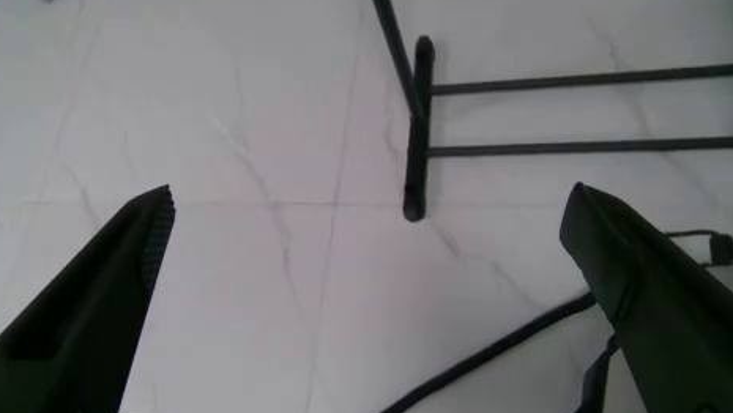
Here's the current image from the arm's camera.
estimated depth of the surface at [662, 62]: 978 mm
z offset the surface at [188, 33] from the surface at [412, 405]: 448 mm
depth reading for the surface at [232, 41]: 1253 mm
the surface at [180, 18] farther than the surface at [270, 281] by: 337 mm
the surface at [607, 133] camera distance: 952 mm
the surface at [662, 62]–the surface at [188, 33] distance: 1065 mm
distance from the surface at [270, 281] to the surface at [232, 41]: 630 mm
